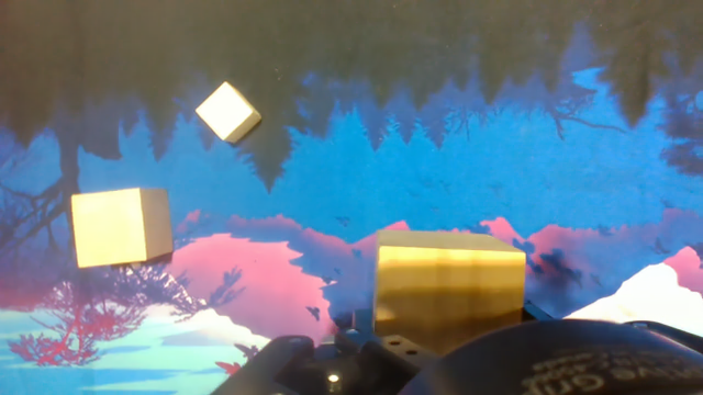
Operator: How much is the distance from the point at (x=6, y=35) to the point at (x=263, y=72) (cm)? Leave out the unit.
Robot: 20.8
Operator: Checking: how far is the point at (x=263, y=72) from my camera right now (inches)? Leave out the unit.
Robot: 15.3
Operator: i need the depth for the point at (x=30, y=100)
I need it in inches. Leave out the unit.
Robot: 15.5
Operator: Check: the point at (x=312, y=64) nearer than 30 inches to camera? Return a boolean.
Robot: true
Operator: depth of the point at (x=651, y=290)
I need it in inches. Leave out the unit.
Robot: 15.0
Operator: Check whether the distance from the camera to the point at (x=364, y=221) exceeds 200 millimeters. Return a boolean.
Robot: true
